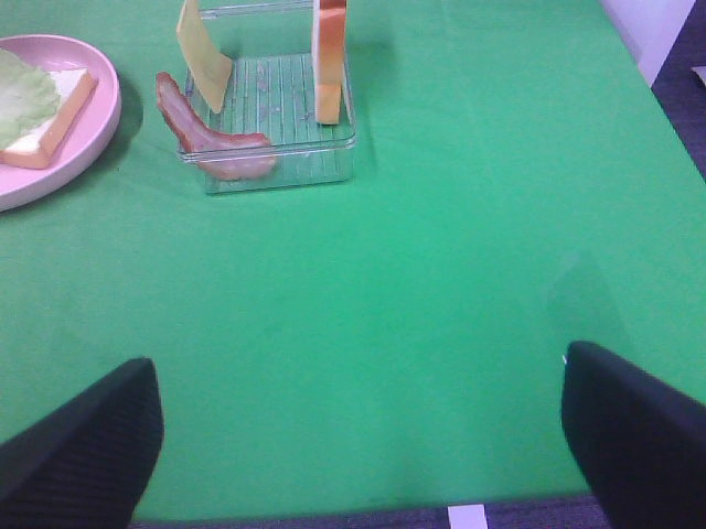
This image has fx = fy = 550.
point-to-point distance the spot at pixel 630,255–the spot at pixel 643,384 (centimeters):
33.2
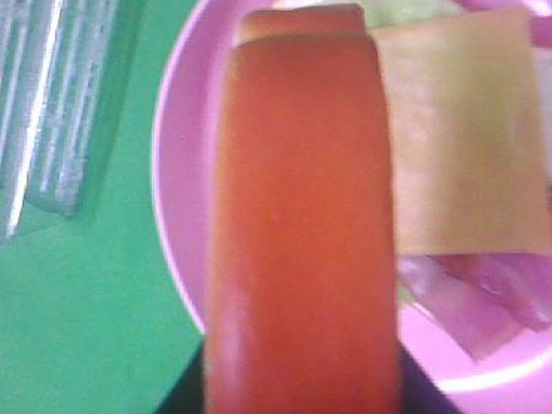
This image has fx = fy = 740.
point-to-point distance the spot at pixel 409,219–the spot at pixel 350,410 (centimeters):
19.5
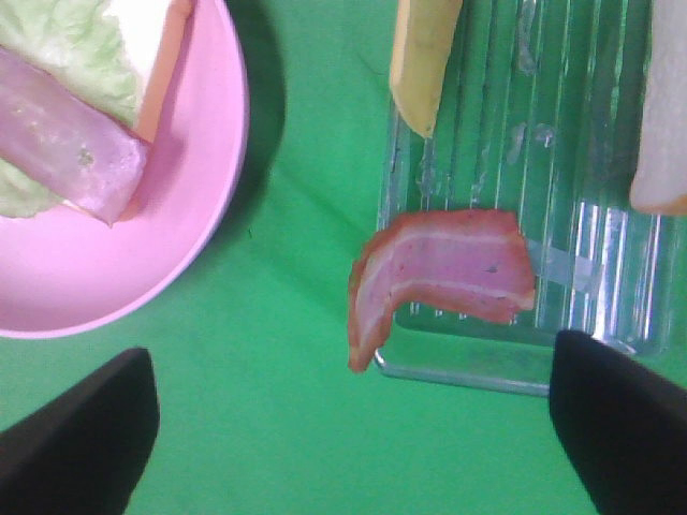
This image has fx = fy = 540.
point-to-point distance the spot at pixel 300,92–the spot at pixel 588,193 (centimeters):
14.1
